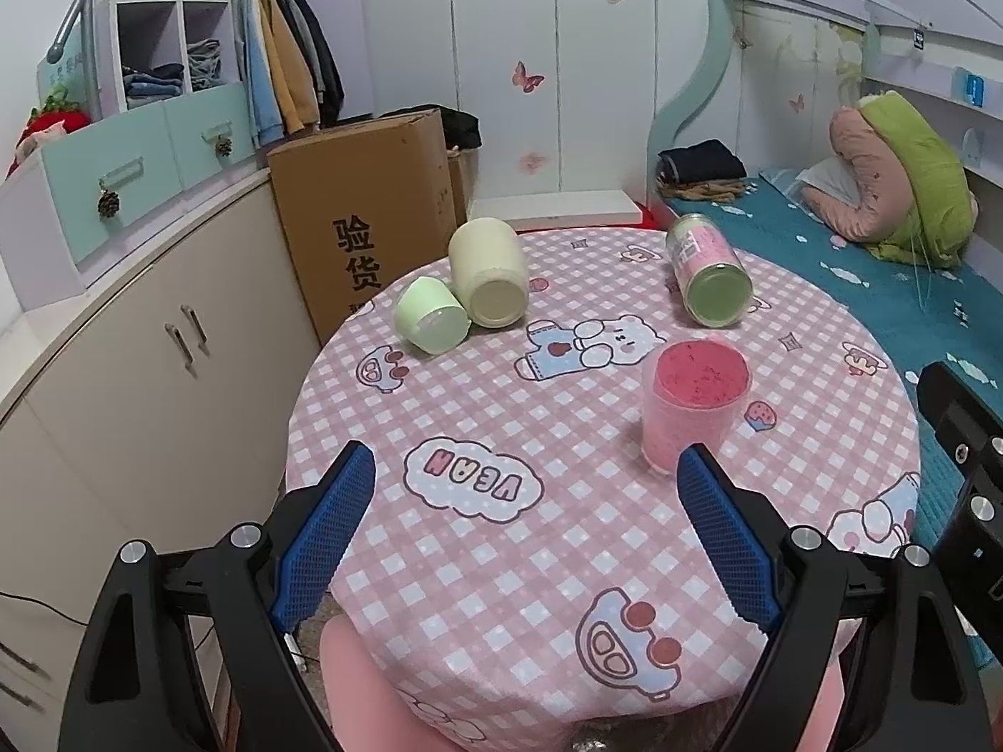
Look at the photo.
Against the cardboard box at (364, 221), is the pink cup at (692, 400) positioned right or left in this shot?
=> right
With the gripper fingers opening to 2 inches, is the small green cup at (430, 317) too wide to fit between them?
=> yes
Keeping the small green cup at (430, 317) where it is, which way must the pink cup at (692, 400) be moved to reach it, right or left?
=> left
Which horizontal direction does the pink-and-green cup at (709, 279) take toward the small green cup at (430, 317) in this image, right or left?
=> left
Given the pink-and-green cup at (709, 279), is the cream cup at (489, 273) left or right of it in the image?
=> left
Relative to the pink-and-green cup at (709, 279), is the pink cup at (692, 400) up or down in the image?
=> down
